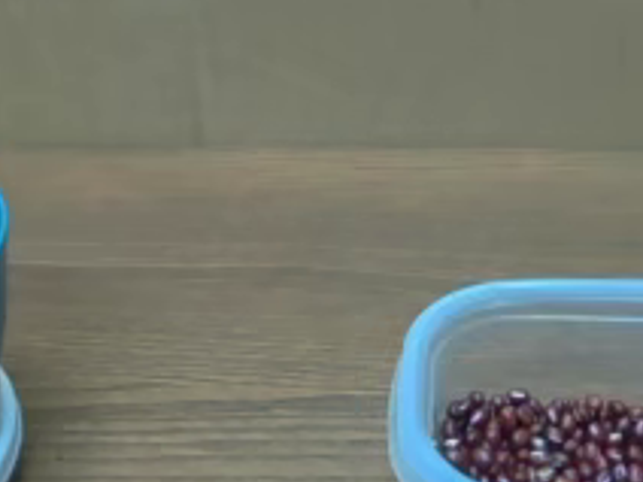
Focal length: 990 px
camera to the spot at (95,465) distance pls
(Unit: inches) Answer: 15.0in
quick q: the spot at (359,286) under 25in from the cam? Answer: Yes
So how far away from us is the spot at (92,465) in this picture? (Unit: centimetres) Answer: 38.1cm
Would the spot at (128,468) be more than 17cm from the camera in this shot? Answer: Yes
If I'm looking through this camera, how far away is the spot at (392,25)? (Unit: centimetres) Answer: 59.4cm
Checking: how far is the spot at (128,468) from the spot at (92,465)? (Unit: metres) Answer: 0.015m
